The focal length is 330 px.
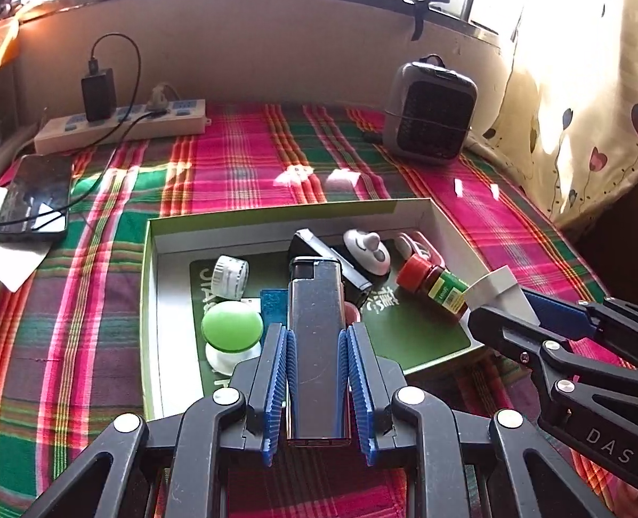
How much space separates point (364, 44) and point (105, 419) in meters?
0.58

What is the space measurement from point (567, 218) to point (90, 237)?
28.57 inches

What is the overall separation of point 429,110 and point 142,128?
0.37 metres

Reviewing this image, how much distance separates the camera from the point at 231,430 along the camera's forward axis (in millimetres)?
70

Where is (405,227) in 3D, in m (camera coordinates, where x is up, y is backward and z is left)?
(0.029, -0.303, -0.082)

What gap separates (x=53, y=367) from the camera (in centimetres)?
15.3

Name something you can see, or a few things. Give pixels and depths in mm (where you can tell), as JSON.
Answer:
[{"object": "white open box", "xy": [152, 313]}, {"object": "green-topped knob", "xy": [232, 331], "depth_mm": 167}, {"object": "curtain", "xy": [597, 89]}, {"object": "silver lighter", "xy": [317, 345], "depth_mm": 118}, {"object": "white cap", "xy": [231, 275], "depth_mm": 203}, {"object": "phone", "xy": [35, 201], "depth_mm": 223}]

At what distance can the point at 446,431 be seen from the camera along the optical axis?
0.06 m

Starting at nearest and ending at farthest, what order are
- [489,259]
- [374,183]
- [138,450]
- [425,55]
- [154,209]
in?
[138,450]
[154,209]
[489,259]
[374,183]
[425,55]

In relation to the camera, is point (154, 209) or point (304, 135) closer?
point (154, 209)

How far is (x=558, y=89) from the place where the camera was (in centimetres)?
42.4

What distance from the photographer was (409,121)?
379 millimetres

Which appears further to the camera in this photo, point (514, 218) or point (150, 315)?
point (514, 218)

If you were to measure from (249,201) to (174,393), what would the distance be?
19.0 centimetres

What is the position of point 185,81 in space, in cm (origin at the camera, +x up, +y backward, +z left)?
(28.6, -44.2, 21.6)

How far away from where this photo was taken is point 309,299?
0.13 meters

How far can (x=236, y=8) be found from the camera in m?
0.38

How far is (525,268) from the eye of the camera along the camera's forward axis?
0.30 metres
